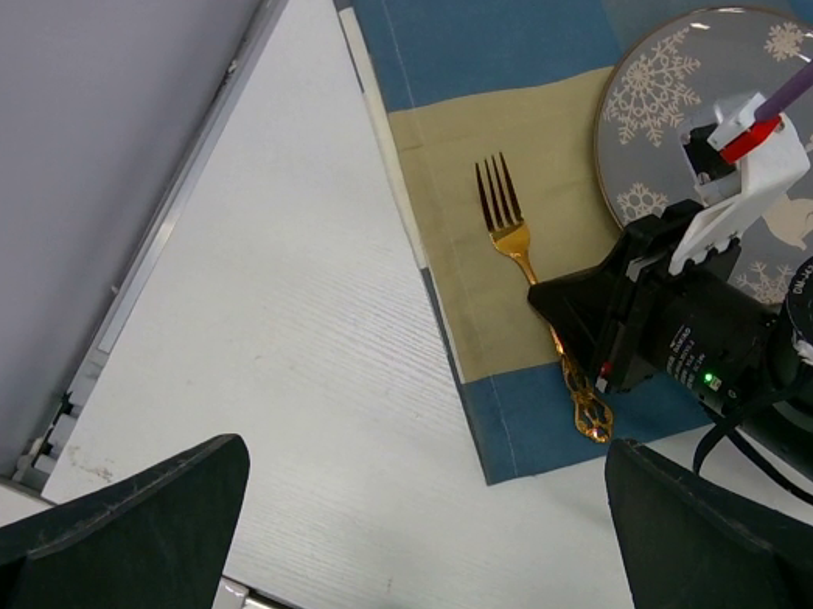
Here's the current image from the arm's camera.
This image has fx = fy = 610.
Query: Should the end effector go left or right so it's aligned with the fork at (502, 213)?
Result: right
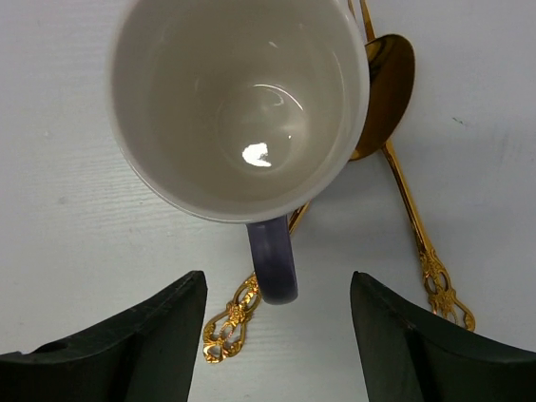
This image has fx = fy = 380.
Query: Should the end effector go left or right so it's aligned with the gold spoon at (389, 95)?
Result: right
